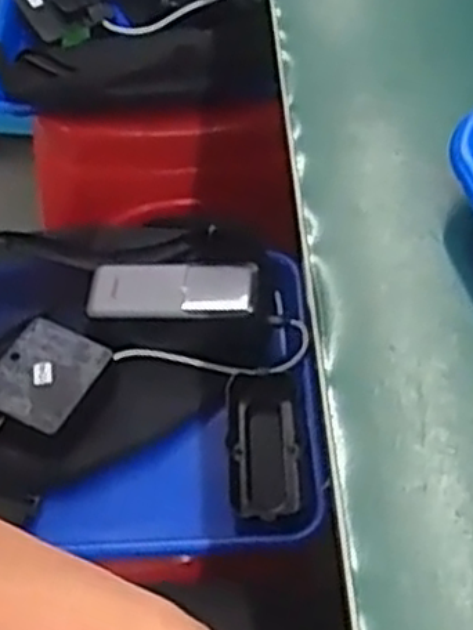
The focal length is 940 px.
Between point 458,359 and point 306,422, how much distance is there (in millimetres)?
335

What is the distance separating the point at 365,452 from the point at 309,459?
12.75 inches

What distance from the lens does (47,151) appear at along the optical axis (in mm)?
833

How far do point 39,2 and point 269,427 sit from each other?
1.472 feet

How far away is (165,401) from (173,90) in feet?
0.844

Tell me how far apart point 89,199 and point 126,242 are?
0.122m

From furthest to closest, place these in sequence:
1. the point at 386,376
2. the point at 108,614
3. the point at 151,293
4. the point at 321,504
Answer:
the point at 151,293 > the point at 321,504 > the point at 386,376 > the point at 108,614

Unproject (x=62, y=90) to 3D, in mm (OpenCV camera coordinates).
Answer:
(-150, -194, 791)

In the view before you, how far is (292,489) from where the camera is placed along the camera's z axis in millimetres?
663

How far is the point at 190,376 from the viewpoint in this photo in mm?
710

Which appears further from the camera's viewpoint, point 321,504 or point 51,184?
point 51,184

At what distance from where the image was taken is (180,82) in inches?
29.72

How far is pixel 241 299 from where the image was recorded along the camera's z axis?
0.704m

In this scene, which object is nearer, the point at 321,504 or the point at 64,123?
the point at 321,504

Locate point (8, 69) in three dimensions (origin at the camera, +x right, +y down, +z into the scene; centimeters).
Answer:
(-20.3, -21.8, 81.2)

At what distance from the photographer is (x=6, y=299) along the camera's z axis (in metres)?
0.759

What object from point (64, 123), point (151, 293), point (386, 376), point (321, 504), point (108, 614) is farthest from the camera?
point (64, 123)

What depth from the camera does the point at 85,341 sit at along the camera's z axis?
0.690 meters

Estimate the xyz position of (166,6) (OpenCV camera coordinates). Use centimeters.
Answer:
(-6.9, -30.5, 89.9)

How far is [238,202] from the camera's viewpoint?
2.784ft

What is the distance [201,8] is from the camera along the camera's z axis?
0.851 metres

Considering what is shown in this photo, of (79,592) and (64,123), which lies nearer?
(79,592)

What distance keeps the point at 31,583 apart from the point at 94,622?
17mm
